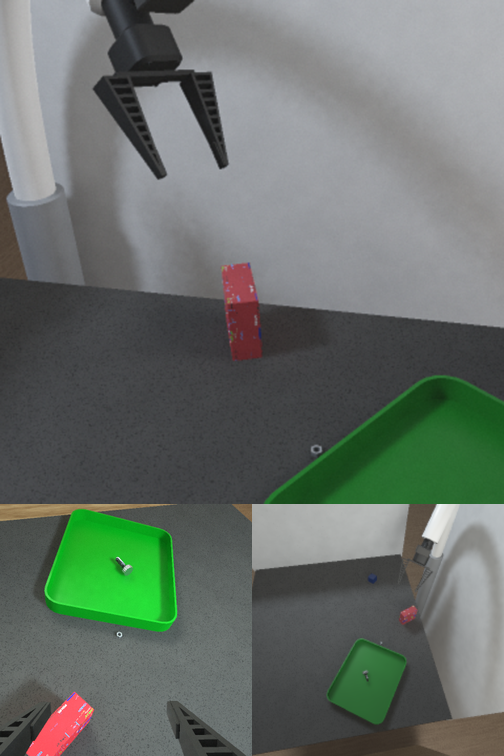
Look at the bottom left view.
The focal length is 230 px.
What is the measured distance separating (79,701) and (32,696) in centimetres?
10.3

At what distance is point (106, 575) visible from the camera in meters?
0.495

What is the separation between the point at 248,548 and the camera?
27.24 inches

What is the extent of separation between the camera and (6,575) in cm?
44.1

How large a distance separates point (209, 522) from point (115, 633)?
539 millimetres

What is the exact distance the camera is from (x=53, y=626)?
40.5cm

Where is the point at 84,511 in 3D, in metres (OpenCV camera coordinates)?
(-0.100, -0.290, 0.562)

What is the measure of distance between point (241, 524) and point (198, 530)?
200 mm

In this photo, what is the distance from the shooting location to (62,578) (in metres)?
0.463

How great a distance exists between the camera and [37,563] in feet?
1.553

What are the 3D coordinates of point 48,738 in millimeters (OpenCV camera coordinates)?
(-83, 116, 246)

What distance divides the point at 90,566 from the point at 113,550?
83 millimetres

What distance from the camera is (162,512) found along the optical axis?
69.0 centimetres

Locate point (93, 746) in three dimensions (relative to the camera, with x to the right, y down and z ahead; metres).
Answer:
(-0.045, 0.162, 0.319)

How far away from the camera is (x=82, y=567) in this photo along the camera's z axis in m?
0.492

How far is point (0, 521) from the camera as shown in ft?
1.690

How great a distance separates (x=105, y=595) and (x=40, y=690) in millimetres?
218

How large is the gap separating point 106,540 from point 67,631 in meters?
0.274
